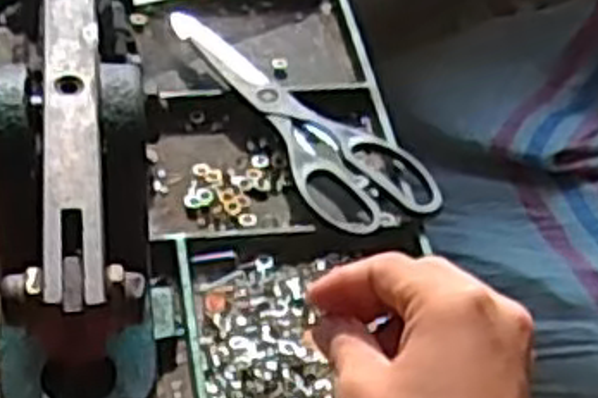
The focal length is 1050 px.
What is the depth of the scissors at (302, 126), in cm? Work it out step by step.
Edge pixels: (171, 31), (442, 205)
Physical span across the view ≈ 18.1 cm
Apparent span = √((442 - 171)² + (205 - 31)²) = 322 px
Depth = focal length × physical span / apparent span = 1050 × 18.1 / 322 = 59.0 cm
